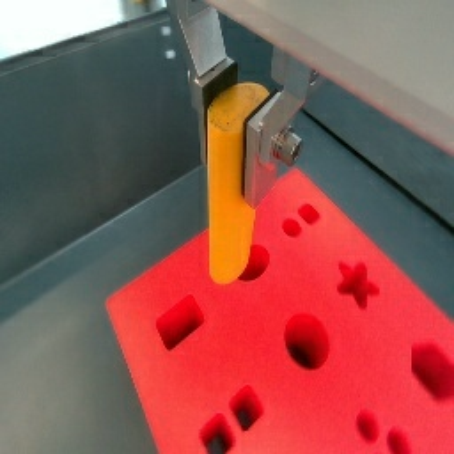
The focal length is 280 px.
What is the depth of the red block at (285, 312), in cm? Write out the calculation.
Physical size ≈ 27.6 cm
Edges: (110, 312), (442, 312)
Apparent size = 442 - 110 = 332 px
Distance = focal length × physical size / apparent size = 280 × 27.6 / 332 = 23.3 cm
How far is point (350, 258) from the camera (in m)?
0.26
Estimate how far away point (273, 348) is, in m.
0.21
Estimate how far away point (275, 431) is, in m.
0.18
